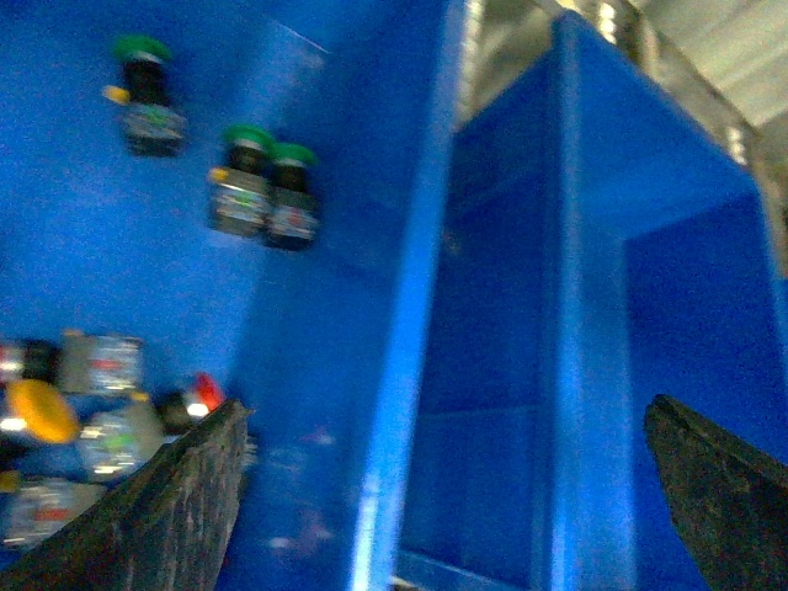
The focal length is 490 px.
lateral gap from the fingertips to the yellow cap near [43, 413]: Left by 18.5 centimeters.
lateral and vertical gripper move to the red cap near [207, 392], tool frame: Left by 12.4 centimeters, then down by 13.2 centimeters.
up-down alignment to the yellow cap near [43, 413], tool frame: Down by 10.2 centimeters.
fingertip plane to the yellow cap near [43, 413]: 10.8 centimeters.
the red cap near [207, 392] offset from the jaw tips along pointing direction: 15.9 centimeters.
